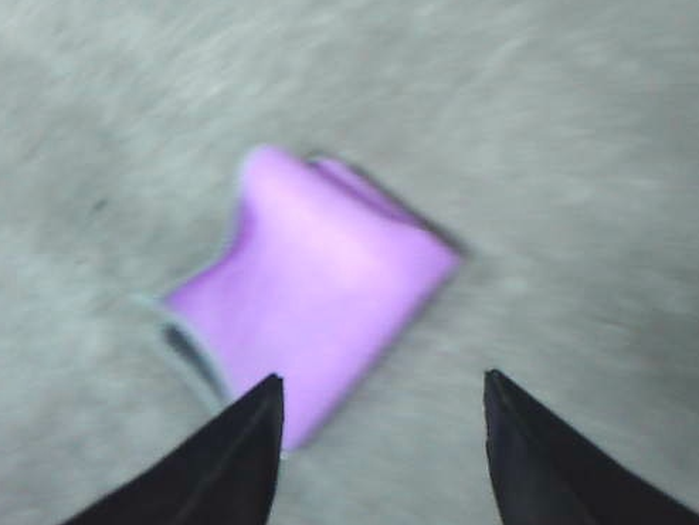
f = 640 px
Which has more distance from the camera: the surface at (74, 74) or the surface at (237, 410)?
The surface at (74, 74)

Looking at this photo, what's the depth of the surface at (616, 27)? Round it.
31 cm

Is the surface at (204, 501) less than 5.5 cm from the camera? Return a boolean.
False

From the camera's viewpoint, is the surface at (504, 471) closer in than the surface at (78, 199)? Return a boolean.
True

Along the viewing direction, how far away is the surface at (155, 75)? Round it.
46 cm

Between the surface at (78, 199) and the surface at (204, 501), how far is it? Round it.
41 cm

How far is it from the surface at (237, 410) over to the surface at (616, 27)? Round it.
29 cm

